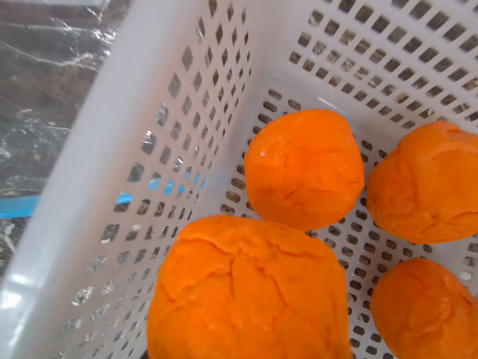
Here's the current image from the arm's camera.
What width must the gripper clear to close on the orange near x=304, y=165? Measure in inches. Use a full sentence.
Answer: To fit around the orange near x=304, y=165, the fingers should spread 2.5 in.
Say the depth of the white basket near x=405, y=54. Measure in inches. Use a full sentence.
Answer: The white basket near x=405, y=54 appears at a camera distance of 5.4 in.
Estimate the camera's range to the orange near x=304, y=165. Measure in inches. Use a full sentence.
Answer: The depth of the orange near x=304, y=165 is 4.9 in.
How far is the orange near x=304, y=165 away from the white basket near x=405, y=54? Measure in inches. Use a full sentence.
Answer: The distance of the orange near x=304, y=165 from the white basket near x=405, y=54 is about 3.3 in.
